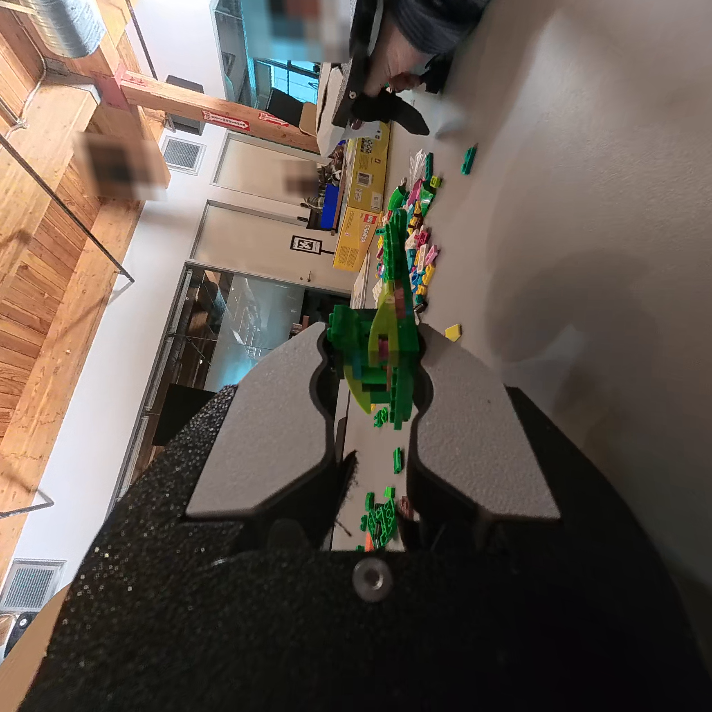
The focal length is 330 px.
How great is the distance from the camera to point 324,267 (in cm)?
460.7

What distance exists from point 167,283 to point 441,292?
14.986ft

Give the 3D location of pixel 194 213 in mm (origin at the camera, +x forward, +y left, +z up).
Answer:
(4377, 2110, 1877)

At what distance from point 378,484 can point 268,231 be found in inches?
189.33

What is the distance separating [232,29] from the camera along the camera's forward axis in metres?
4.412

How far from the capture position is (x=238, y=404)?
0.088 metres

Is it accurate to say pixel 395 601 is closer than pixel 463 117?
Yes

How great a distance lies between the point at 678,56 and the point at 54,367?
468.0cm

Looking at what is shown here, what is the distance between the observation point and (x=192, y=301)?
4.132 metres

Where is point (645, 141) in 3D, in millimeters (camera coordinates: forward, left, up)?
(94, -86, 64)

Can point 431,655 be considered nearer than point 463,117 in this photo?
Yes

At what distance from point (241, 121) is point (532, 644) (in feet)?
13.925

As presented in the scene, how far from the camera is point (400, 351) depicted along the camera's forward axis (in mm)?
107

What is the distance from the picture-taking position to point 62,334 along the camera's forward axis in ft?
11.833

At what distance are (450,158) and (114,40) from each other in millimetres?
4911

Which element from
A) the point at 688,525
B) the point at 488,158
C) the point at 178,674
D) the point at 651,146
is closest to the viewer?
the point at 178,674

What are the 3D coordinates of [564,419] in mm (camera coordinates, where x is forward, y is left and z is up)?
(108, -70, -21)

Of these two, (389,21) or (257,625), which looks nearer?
(257,625)

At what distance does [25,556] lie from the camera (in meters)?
3.143

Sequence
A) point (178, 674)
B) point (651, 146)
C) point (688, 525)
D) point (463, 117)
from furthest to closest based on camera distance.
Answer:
1. point (463, 117)
2. point (651, 146)
3. point (688, 525)
4. point (178, 674)

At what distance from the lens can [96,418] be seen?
11.642 feet

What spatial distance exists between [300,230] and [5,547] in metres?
4.484

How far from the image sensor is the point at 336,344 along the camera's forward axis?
0.383 feet
